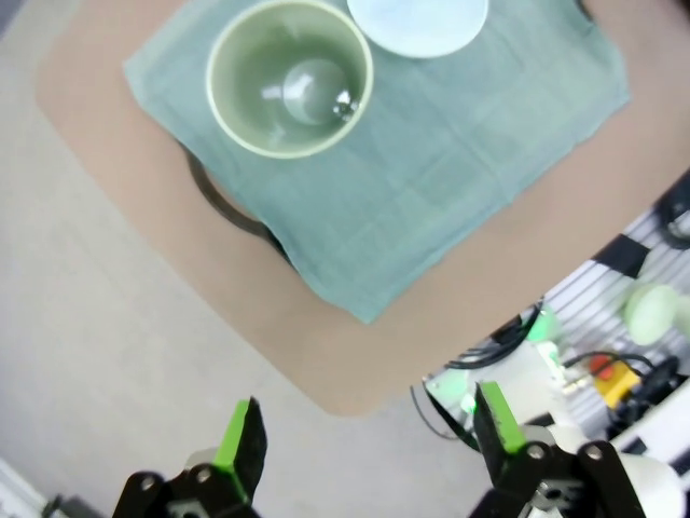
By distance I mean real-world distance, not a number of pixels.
The point at (x=555, y=425) lies at a distance from the point at (x=413, y=100) of about 0.41 m.
The camera sees the point at (x=453, y=331) at a depth of 0.43 m.
From the viewpoint of this photo, the point at (x=413, y=100) is 0.33 m away.
From the lens, the point at (x=555, y=425) is about 0.41 m away.
From the viewpoint of this photo, the point at (x=196, y=430) is 1.65 m away.
The distance from the camera to the point at (x=334, y=463) is 1.72 m.
From the lens, the point at (x=402, y=487) is about 1.81 m away.
